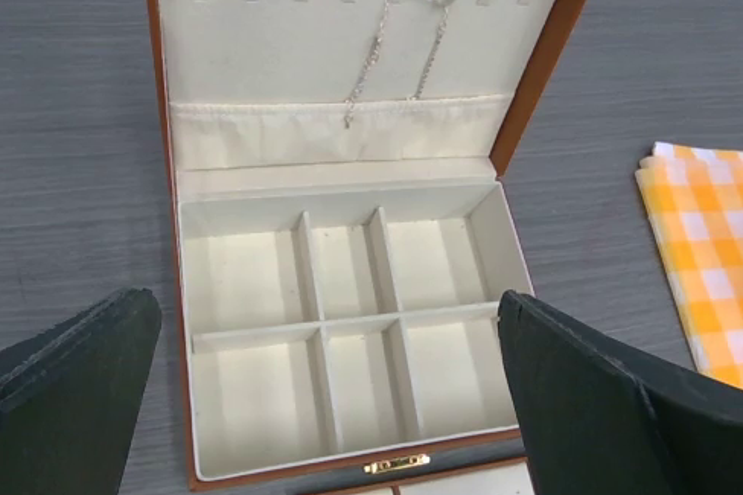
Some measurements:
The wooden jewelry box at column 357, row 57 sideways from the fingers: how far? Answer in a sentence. The side offset from the fingertips to the wooden jewelry box at column 357, row 57 works out to 15 mm right.
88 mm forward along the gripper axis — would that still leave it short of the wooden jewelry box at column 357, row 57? Yes.
